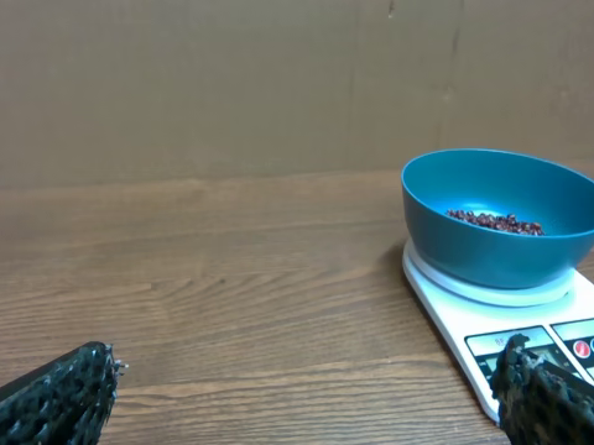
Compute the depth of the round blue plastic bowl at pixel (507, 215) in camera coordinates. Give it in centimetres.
About 39.8 cm
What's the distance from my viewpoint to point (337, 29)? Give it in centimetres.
About 52.9 cm
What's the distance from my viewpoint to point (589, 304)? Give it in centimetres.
About 31.8 cm
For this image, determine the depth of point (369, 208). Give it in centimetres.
About 51.5 cm
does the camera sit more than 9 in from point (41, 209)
Yep
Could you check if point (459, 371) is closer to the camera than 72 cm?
Yep
